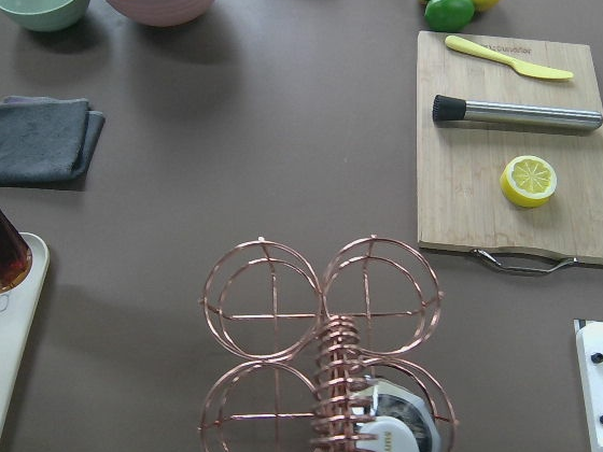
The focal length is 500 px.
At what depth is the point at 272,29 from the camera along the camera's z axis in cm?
71.9

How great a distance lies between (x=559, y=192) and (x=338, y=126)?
0.28m

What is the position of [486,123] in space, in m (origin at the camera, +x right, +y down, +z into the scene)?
(0.231, -0.128, 0.624)

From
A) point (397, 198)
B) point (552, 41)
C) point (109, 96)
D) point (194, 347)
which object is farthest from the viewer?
point (552, 41)

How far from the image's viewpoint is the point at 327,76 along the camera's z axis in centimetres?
68.1

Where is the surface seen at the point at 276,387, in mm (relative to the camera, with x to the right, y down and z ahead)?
(-25, 162, 499)

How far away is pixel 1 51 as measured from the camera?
70.0 centimetres

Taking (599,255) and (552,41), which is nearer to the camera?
(599,255)

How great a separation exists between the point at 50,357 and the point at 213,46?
450 mm

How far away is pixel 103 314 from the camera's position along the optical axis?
533 mm

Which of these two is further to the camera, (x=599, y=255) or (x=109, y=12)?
(x=109, y=12)

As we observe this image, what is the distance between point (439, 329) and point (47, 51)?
0.63m

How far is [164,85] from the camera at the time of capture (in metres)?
0.67

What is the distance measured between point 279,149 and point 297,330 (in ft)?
0.76

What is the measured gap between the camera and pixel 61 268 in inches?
21.92

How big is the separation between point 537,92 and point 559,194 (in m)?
0.16

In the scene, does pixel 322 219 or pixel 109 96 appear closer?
pixel 322 219

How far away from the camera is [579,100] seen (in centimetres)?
65.3

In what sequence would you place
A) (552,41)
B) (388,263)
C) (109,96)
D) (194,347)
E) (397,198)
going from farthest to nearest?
(552,41)
(109,96)
(397,198)
(388,263)
(194,347)

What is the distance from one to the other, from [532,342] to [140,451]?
408 mm

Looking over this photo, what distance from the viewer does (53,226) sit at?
0.58 meters

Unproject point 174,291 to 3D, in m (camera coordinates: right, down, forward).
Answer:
(-0.137, 0.071, 0.545)

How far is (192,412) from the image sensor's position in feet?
1.60
